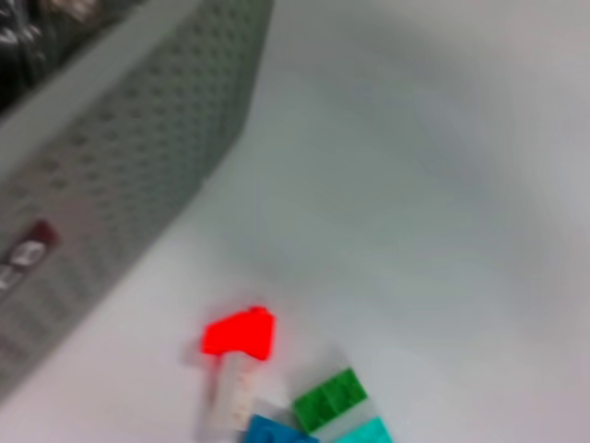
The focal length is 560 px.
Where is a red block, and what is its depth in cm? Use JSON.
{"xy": [240, 334], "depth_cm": 25.3}
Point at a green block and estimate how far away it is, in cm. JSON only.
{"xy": [330, 398], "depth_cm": 25.2}
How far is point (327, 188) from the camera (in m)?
0.303
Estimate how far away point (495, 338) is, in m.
0.285
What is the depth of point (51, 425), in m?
0.239
